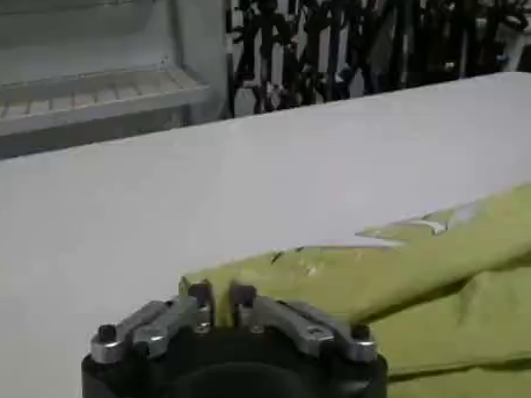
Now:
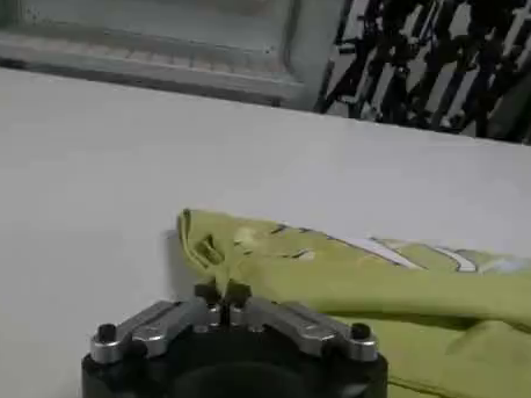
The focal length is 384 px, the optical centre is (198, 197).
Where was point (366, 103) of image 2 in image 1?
[268, 84]
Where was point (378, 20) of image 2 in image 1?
[253, 6]
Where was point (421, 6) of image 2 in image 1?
out of view
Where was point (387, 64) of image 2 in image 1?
[276, 44]
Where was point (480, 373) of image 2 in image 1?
[496, 326]
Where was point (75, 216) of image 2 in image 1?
[77, 324]
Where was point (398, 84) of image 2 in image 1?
[290, 58]
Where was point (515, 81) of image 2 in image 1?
[378, 25]
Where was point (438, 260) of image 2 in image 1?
[415, 232]
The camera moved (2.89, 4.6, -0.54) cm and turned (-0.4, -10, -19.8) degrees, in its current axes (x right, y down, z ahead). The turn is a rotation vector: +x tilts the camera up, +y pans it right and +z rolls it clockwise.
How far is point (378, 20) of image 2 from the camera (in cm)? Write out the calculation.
Match in image 1: (253, 6)
Lens distortion: small
Without the rotation = (253, 6) rotated by (0.4, 10, 19.8) degrees = (390, 35)
Disparity in y = 35 - 20 = 15 px
Pixels from centre = 35 - 197 = -162 px
Depth = (focal length * move down - pixels from centre * move ahead) / disparity = (384 * 4.6 - (-162) * (-0.54)) / 15 = (1766.4 - 87.48) / 15 = 1678.92 / 15 = 111.9 cm
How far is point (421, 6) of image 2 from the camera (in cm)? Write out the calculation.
Match in image 1: out of view, so can't triangulate
Estimated depth: about 96.8 cm
